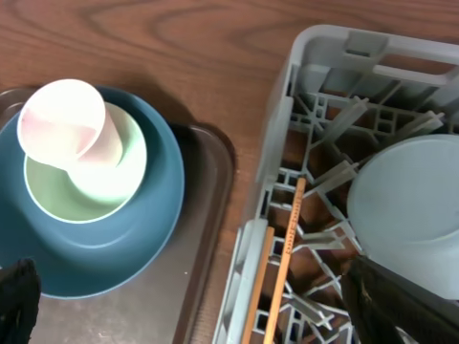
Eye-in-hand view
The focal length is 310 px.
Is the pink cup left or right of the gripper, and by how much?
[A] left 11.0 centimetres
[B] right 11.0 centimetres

A

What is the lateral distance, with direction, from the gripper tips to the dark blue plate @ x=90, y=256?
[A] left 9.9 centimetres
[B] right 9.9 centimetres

A

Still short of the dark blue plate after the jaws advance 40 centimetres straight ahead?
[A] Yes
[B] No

B

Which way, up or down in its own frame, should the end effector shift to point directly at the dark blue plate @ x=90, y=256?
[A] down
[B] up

A

